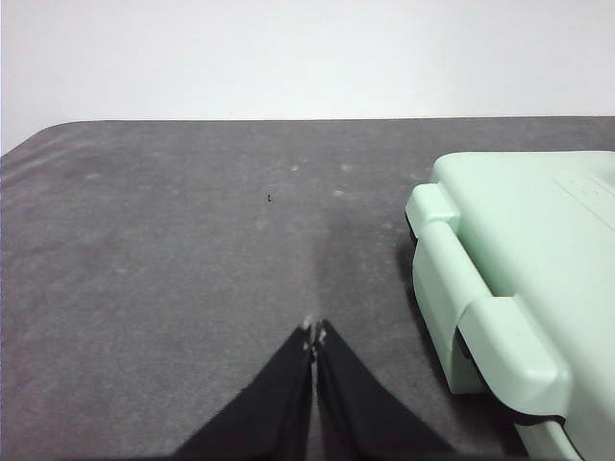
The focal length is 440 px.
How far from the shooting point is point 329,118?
696mm

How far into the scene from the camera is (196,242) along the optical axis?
387 millimetres

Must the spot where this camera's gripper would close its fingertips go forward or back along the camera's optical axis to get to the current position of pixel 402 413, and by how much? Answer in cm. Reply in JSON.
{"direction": "back", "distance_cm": 4.7}

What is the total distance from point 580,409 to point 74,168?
549 millimetres

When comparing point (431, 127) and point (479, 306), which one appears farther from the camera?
point (431, 127)

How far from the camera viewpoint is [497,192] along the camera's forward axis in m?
0.281

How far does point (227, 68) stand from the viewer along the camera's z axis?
0.647m

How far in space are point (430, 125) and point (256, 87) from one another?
27.1 centimetres

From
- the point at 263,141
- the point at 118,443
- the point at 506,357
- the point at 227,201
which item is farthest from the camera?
the point at 263,141

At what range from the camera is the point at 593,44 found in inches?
26.34

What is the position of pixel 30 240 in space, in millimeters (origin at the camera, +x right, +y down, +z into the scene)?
(-253, 9, 390)

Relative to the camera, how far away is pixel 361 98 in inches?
27.01

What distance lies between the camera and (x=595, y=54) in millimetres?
677

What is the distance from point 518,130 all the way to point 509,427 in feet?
1.675

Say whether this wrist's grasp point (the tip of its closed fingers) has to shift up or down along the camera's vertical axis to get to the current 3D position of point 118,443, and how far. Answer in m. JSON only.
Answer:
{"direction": "down", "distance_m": 0.081}

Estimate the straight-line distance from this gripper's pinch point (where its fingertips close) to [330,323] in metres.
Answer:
0.180

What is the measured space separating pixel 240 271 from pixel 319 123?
387mm

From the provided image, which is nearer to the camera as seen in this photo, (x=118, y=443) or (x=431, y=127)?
(x=118, y=443)

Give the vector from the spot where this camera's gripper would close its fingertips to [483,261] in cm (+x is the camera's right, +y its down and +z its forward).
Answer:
(9.1, -1.3, 11.6)

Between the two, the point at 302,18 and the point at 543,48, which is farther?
the point at 543,48

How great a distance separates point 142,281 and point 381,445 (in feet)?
1.010

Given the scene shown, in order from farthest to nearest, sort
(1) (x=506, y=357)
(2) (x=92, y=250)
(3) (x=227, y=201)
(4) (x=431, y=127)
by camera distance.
(4) (x=431, y=127) → (3) (x=227, y=201) → (2) (x=92, y=250) → (1) (x=506, y=357)

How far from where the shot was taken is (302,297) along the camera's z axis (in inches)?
12.79

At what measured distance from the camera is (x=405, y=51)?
2.153 feet

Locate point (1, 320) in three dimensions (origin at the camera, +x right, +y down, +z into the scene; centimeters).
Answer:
(-21.8, 6.2, 30.4)

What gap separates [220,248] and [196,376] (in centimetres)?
13.7

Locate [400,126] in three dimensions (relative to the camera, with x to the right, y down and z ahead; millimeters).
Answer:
(128, -157, 657)
